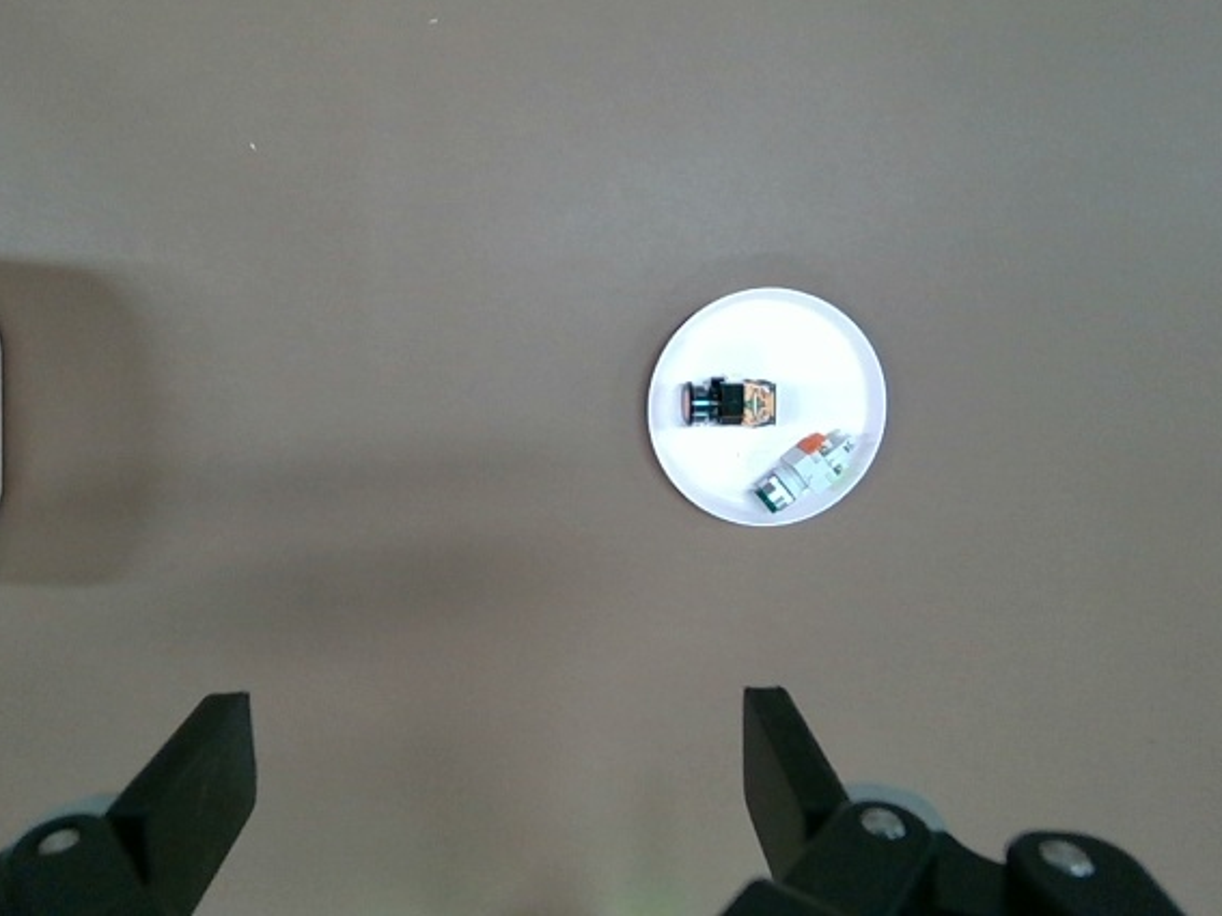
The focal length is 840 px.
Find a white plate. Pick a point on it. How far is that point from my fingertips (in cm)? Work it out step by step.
Where the fingertips would meet: at (497, 705), depth ≈ 16.4 cm
White plate: at (789, 339), depth ≈ 64.8 cm
Ahead = object depth - fingertip depth = 64.8 - 16.4 = 48.4 cm
Right of the fingertips ≈ 19.5 cm
Down from the fingertips ≈ -10.8 cm
Total distance = √(ahead² + right² + down²) = √(48.4² + 19.5² + (-10.8)²) = 53.3 cm
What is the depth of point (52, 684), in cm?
67.5
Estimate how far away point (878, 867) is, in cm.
9.6
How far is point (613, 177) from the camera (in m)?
0.639
